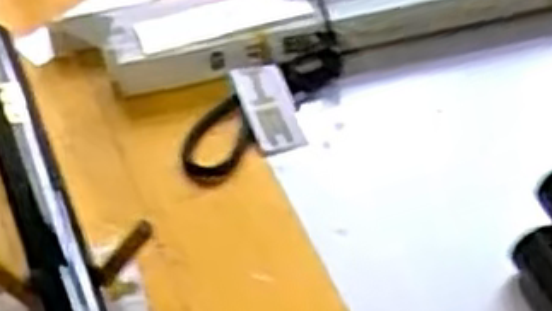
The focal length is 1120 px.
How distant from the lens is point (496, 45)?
0.466m

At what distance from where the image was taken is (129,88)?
1.451 ft

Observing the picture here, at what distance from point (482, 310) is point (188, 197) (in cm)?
11.4

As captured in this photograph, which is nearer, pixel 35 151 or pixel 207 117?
pixel 35 151

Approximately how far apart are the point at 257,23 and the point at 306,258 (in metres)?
0.107

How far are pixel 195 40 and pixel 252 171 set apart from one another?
0.065 m

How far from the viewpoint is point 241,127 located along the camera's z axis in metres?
0.432

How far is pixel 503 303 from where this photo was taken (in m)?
0.368

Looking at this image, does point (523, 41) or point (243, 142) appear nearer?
point (243, 142)

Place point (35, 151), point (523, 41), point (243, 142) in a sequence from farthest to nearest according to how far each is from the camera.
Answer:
point (523, 41) → point (243, 142) → point (35, 151)

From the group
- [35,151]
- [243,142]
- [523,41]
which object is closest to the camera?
[35,151]

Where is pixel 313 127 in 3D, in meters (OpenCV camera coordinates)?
(0.015, -0.011, 0.434)

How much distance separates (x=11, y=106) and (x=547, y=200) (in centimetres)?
18.4

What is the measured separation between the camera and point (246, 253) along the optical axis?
15.24 inches

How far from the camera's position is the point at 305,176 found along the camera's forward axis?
16.27 inches

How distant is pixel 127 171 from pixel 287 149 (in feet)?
0.197

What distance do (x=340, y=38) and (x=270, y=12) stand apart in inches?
1.17

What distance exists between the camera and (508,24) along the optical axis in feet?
1.531

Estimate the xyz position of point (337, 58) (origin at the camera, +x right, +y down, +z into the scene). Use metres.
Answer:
(0.025, -0.039, 0.448)

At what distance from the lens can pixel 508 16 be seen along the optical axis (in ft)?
1.533

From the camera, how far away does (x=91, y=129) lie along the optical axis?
16.90 inches

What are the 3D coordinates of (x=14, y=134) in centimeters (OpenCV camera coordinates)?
(-8.8, -0.7, 38.3)

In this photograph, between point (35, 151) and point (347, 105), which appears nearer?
point (35, 151)
